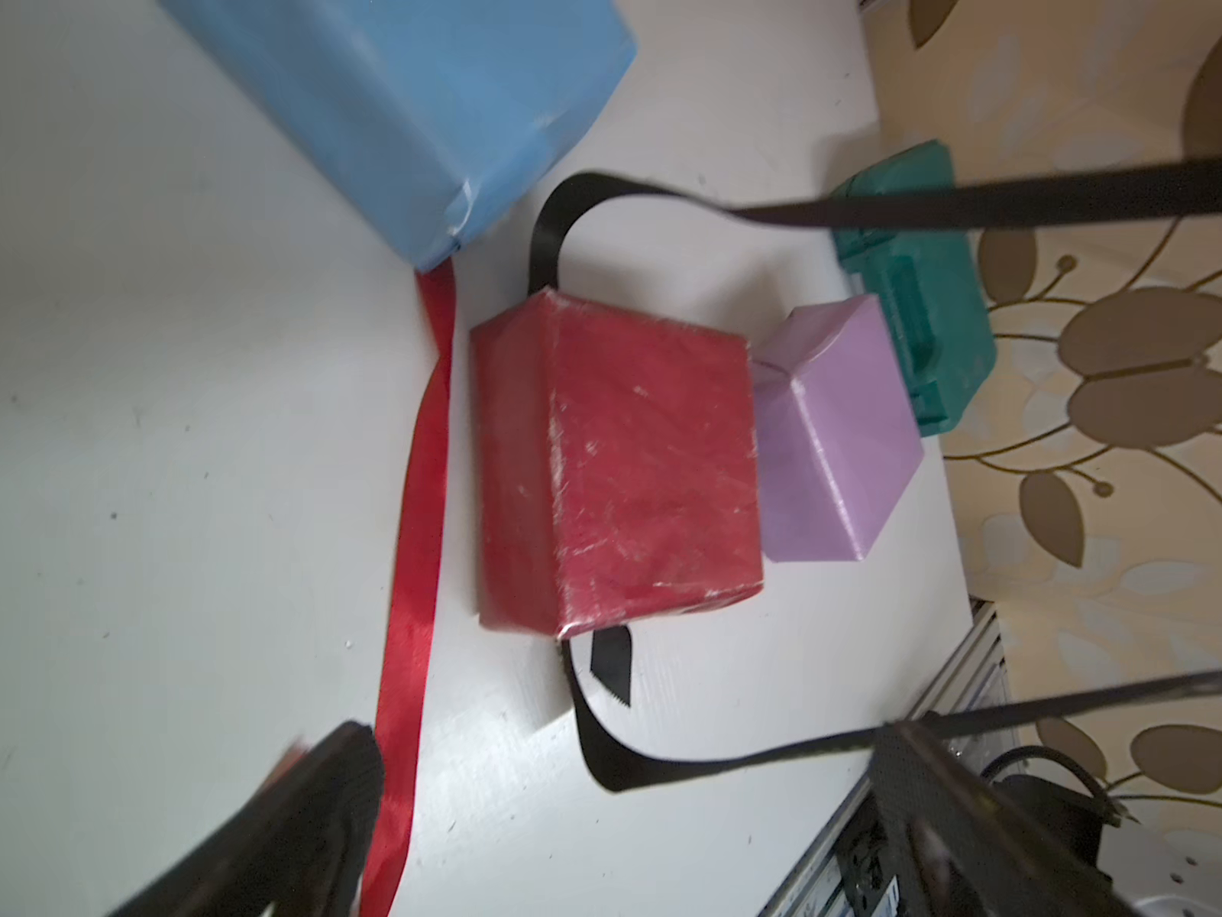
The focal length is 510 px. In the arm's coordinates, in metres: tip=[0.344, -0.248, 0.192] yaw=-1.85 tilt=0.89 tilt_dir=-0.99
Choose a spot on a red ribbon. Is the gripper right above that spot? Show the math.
Red ribbon: at (425, 488)
Spot straight below the gripper: (385, 632)
Offset right in the image: about 0.013 m
Offset up in the image: about 0.061 m
Image right, in the arm's axes = (cos(yaw), sin(yaw)) = (cos(-1.85), sin(-1.85)) = (-0.276, -0.961)
Image up, in the arm's axes = (-sin(yaw), cos(yaw)) = (0.961, -0.276)
Move = offset right * image right + offset up * image up = 0.013 * (-0.276, -0.961) + 0.061 * (0.961, -0.276) = (0.055, -0.029) m
Target = tip + move = (0.344, -0.248) + (0.055, -0.029) = (0.399, -0.277) m
Distance to move = sqrt(0.055^2 + (-0.029)^2) = 0.062 m
Lined up (within 0.02 m)? 0.062 >= 0.02, so no
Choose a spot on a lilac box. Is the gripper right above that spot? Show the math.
Lilac box: at (838, 434)
Spot straight below the gripper: (385, 632)
Offset right in the image: about 0.239 m
Offset up in the image: about 0.100 m
Image right, in the arm's axes = (cos(yaw), sin(yaw)) = (cos(-1.85), sin(-1.85)) = (-0.276, -0.961)
Image up, in the arm's axes = (-sin(yaw), cos(yaw)) = (0.961, -0.276)
Move = offset right * image right + offset up * image up = 0.239 * (-0.276, -0.961) + 0.100 * (0.961, -0.276) = (0.030, -0.257) m
Target = tip + move = (0.344, -0.248) + (0.030, -0.257) = (0.374, -0.505) m
Distance to move = sqrt(0.030^2 + (-0.257)^2) = 0.259 m
Lined up (within 0.02 m)? 0.259 >= 0.02, so no
